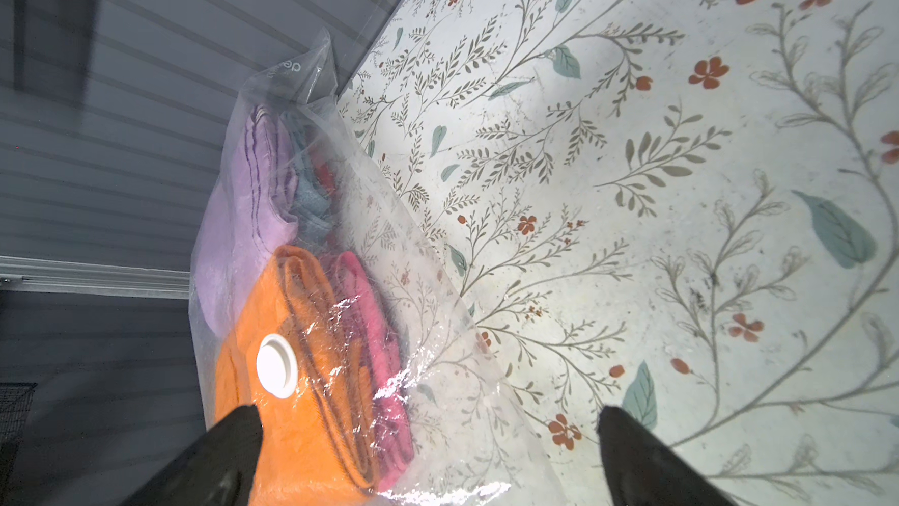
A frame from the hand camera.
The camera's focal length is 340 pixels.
Question: Align with the round white valve located at (276, 354): left or right?
1) left
2) right
Answer: 1) left

Question: the depth at the round white valve located at (276, 354)?
1) 128.8 centimetres
2) 260.5 centimetres
3) 63.6 centimetres
4) 31.5 centimetres
Answer: 4) 31.5 centimetres

